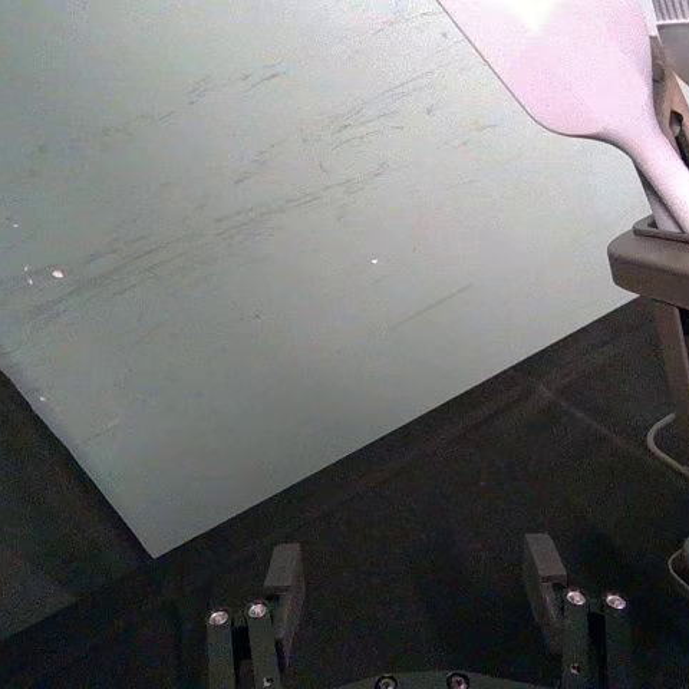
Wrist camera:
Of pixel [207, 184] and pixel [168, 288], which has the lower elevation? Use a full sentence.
The one that's lower is pixel [168, 288].

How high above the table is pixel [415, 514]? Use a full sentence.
Measured up from the table, pixel [415, 514] is at 0 centimetres.

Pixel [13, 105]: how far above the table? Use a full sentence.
Relative to the table, the height of pixel [13, 105] is 37 centimetres.

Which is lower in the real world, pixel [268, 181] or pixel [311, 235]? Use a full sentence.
Of pixel [268, 181] and pixel [311, 235], pixel [311, 235] is lower.

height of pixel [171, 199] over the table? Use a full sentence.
Relative to the table, the height of pixel [171, 199] is 24 centimetres.

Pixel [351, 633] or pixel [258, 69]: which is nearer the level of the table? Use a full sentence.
The one that's lower is pixel [351, 633].

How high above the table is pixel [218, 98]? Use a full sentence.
Relative to the table, the height of pixel [218, 98] is 31 centimetres.

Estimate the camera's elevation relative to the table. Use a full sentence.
The camera is 36 centimetres above the table.

